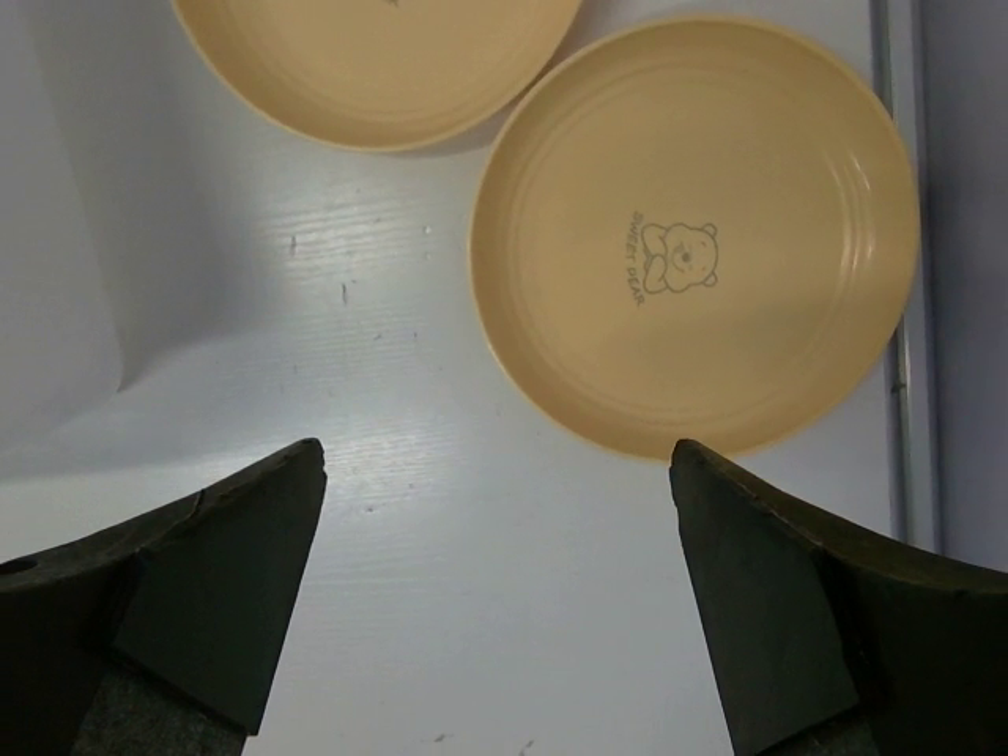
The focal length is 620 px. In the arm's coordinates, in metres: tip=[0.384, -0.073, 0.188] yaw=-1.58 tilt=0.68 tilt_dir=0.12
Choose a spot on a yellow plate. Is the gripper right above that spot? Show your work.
Yellow plate: pixel (695, 235)
Where the gripper would land: (546, 343)
Gap right in the image: about 0.073 m
Gap up in the image: about 0.054 m
Image right, in the arm's axes = (cos(yaw), sin(yaw)) = (cos(-1.58), sin(-1.58)) = (-0.009, -1.000)
Image up, in the arm's axes = (-sin(yaw), cos(yaw)) = (1.000, -0.009)
Move = gap right * image right + gap up * image up = 0.073 * (-0.009, -1.000) + 0.054 * (1.000, -0.009) = (0.053, -0.073) m
New position = tip + move = (0.384, -0.073) + (0.053, -0.073) = (0.437, -0.146) m
Length of the move = sqrt(0.053^2 + (-0.073)^2) = 0.090 m
Lined up (within 0.02 m)? 0.090 >= 0.02, so no
